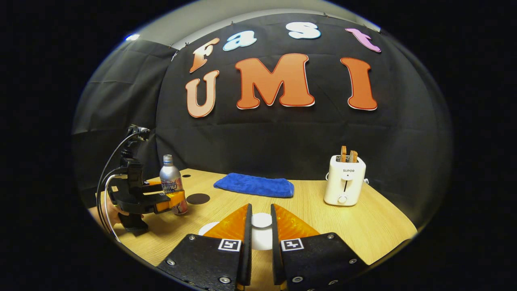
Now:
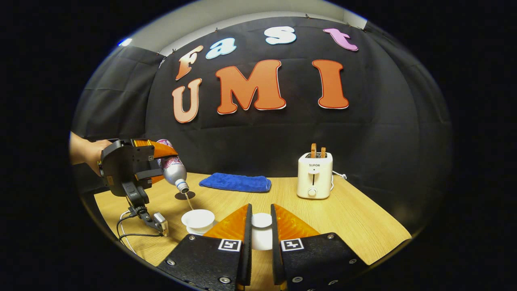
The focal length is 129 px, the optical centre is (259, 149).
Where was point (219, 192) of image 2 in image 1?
[237, 196]
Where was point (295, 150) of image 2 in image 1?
[321, 152]
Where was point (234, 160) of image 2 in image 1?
[253, 160]
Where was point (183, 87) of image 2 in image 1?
[198, 80]
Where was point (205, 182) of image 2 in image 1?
[220, 183]
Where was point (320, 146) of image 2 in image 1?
[349, 149]
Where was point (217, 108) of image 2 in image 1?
[237, 102]
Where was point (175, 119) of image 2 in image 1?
[188, 113]
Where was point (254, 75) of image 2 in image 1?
[279, 68]
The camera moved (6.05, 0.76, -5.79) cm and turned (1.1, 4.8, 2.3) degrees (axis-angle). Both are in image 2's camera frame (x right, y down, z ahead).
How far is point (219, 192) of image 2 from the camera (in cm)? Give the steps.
In image 1: (237, 196)
Lens distortion: too large to triangulate
Estimated depth ≈ 53.5 cm
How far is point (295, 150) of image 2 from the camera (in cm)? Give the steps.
In image 1: (321, 152)
Lens distortion: too large to triangulate
Estimated depth ≈ 61.6 cm
